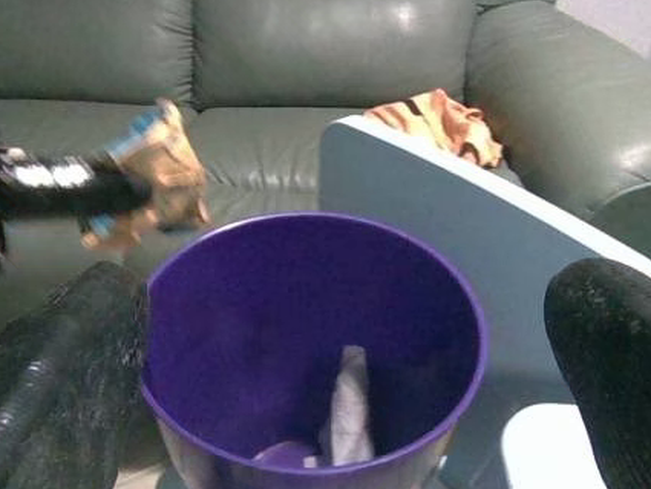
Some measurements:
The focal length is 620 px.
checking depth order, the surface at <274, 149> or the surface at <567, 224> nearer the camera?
The surface at <567, 224>
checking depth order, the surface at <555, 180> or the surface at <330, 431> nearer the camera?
The surface at <330, 431>
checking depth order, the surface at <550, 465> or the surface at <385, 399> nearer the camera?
The surface at <550, 465>
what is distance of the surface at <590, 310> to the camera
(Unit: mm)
Approximately 89 mm
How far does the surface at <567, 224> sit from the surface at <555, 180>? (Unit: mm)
Approximately 356 mm
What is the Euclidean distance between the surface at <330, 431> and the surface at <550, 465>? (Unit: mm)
Approximately 512 mm
